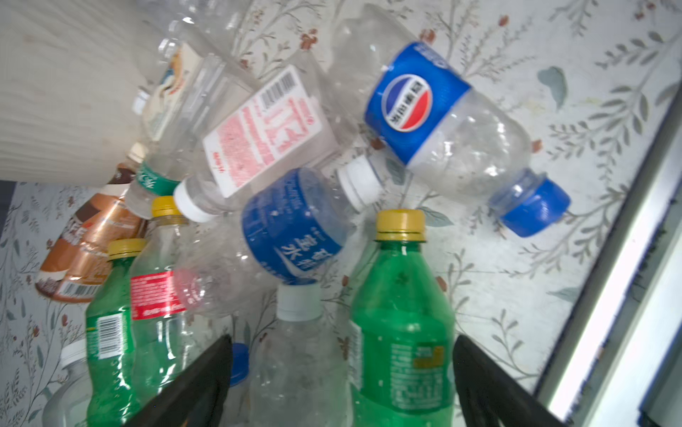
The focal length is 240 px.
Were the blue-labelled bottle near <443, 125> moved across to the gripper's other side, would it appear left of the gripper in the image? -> Yes
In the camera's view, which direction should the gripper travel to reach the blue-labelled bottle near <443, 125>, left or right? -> Right
